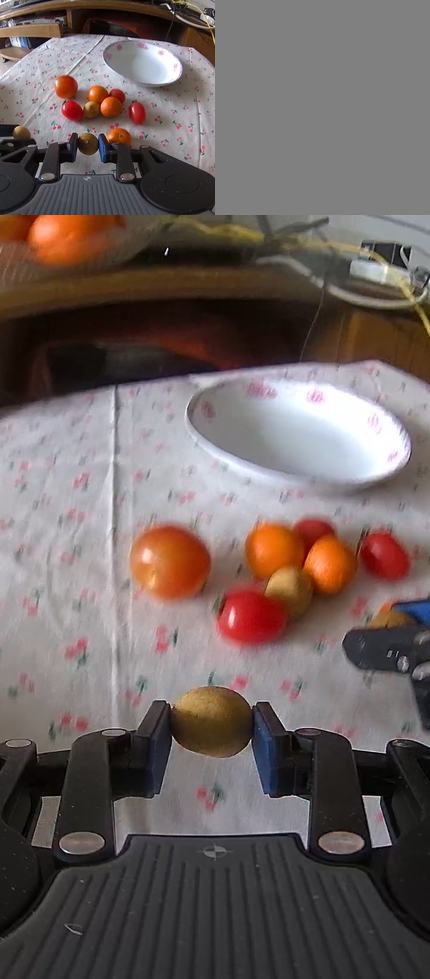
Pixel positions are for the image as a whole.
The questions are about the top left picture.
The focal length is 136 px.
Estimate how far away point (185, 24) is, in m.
0.270
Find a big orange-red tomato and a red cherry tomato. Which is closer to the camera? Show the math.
Big orange-red tomato: pixel (65, 86), depth ~ 22.5 cm
Red cherry tomato: pixel (72, 110), depth ~ 20.3 cm
Comparison: 20.3 < 22.5
Closer: red cherry tomato
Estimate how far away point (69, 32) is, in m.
0.462
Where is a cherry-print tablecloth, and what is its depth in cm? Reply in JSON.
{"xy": [177, 124], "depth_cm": 19.1}
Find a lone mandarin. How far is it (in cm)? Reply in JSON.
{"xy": [119, 136], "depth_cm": 16.8}
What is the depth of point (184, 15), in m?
0.249
